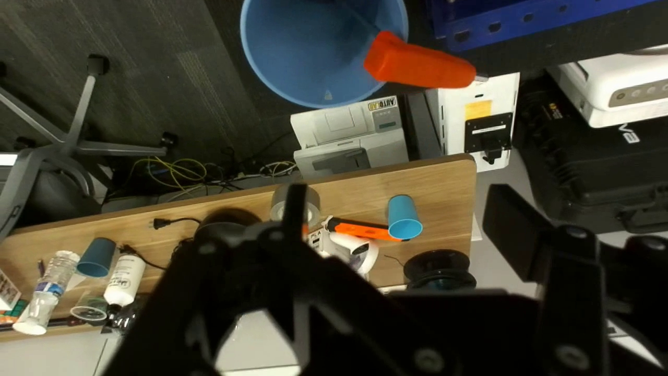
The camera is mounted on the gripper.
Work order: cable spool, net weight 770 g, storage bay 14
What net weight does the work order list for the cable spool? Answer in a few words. 770 g
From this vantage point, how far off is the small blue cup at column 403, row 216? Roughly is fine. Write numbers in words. Eighty-one centimetres.
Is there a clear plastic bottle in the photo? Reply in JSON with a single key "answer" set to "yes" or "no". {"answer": "yes"}
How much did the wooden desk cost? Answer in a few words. Can't tell from the photo.
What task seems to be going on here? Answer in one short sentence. A robot or hand-held gripper seems to be handling items around a cluttered work surface.
